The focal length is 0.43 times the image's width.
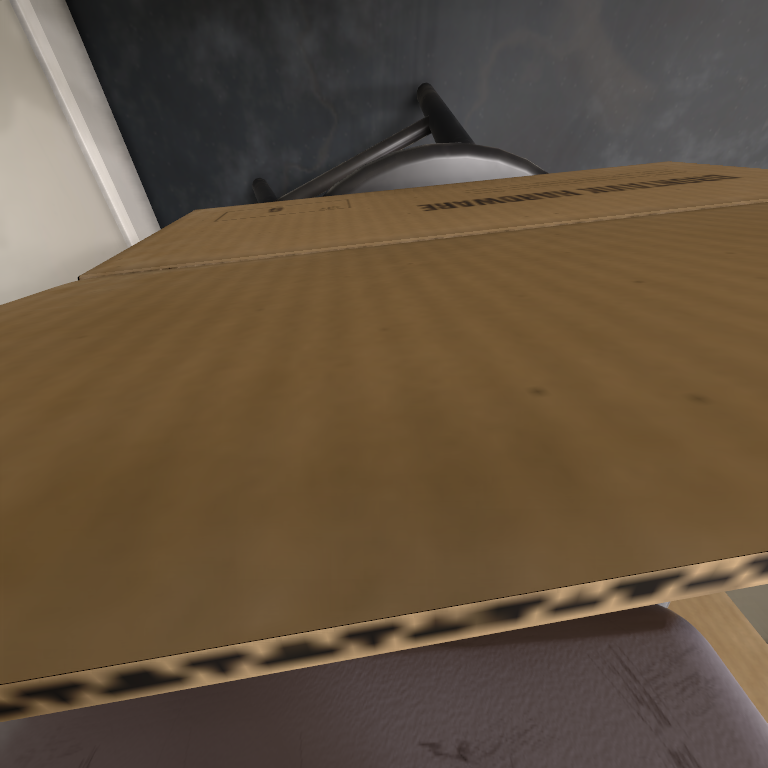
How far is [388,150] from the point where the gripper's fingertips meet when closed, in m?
0.437

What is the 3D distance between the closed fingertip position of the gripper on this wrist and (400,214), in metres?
0.082

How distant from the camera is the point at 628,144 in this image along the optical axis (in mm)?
644

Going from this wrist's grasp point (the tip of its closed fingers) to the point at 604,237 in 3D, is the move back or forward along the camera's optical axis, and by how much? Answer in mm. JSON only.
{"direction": "back", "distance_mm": 54}

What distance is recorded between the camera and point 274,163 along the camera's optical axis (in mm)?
591

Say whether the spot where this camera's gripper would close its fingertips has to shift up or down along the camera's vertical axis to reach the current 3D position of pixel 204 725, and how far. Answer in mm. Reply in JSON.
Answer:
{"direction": "down", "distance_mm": 37}

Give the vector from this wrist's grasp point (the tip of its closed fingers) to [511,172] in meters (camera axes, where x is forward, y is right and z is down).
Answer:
(0.086, 0.091, -0.146)

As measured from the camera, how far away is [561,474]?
24 mm

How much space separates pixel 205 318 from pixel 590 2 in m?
0.803

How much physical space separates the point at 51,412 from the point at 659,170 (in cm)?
29.9

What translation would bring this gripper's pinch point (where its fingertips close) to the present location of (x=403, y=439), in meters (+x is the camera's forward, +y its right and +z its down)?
(-0.124, 0.006, 0.002)

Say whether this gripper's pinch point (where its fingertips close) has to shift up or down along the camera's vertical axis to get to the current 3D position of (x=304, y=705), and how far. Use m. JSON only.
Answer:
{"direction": "down", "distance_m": 0.035}

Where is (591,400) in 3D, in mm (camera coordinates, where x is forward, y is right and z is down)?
(32, 19, 1)

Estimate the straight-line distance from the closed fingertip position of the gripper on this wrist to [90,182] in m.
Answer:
0.584

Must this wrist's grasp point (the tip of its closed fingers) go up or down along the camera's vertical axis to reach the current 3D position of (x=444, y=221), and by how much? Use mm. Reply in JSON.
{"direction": "up", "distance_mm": 69}

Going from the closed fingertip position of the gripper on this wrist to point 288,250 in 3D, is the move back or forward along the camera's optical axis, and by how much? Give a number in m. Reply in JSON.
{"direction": "back", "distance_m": 0.027}

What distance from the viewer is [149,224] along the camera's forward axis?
1.934 feet

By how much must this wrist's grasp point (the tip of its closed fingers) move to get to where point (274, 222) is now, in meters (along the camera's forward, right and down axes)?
(0.016, -0.048, -0.080)

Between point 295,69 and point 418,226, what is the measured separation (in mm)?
581

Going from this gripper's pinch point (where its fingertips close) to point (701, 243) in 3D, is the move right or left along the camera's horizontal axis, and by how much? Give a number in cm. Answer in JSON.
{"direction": "right", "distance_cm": 7.9}
